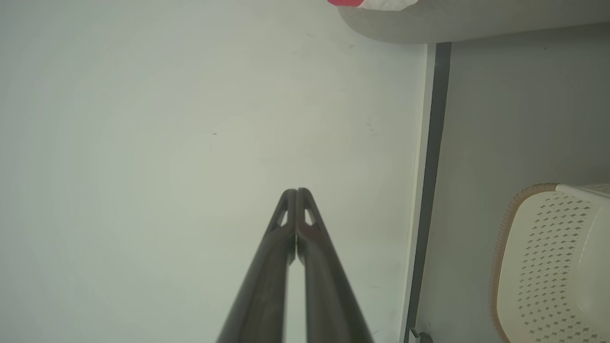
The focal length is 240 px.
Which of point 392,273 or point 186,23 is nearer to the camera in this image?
point 186,23

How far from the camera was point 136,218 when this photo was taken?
0.600 meters

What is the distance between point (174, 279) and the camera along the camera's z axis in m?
0.682

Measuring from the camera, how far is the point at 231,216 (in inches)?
25.31

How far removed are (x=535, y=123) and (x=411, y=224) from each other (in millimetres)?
428

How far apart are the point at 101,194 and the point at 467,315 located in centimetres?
99.9

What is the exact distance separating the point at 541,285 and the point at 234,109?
705mm

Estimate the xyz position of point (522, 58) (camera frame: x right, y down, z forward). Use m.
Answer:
(0.384, -0.233, 0.390)

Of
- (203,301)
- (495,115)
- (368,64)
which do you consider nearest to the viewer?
(495,115)

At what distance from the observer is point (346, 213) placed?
0.700m

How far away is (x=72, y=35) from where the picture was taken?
43.5cm

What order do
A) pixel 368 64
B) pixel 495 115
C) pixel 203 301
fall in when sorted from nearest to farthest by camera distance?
pixel 495 115 < pixel 368 64 < pixel 203 301

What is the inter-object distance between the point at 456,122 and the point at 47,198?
3.352 feet

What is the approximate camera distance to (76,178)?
0.540 meters

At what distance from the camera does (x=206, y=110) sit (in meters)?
0.537

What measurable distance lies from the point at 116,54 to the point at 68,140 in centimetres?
23.0

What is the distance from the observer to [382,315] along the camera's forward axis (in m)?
0.886

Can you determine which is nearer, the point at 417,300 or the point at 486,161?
the point at 486,161

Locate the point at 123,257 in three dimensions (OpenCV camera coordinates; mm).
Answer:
(-505, 187, 631)

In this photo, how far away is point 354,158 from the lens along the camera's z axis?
64.2 centimetres

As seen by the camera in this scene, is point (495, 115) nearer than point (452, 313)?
Yes

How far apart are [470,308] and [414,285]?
0.229 m

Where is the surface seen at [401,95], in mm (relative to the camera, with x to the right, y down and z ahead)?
(249, -248, 601)
